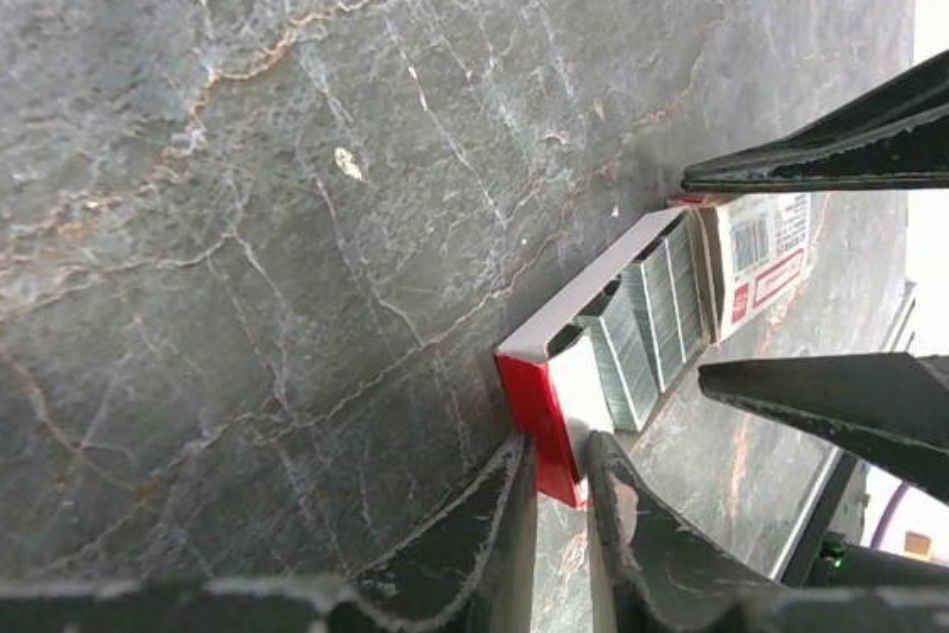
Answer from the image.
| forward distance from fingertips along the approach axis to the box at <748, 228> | 2.9 inches |
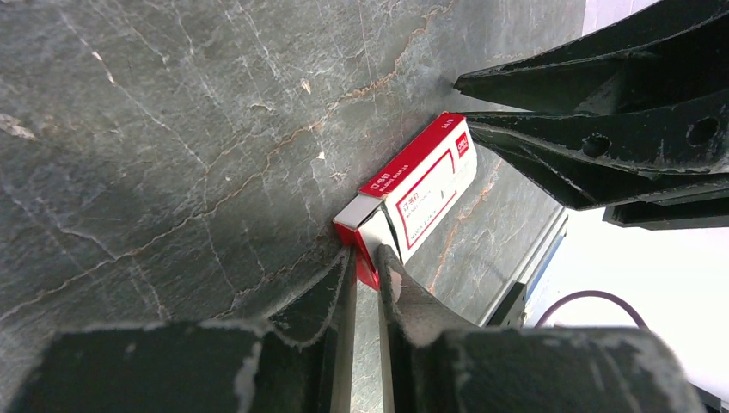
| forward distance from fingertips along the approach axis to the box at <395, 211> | 0.5 inches |
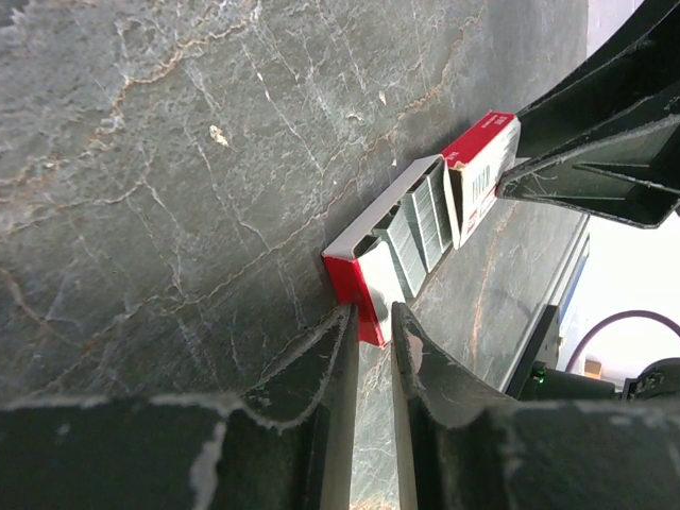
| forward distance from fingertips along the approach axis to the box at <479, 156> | 2.9 inches |
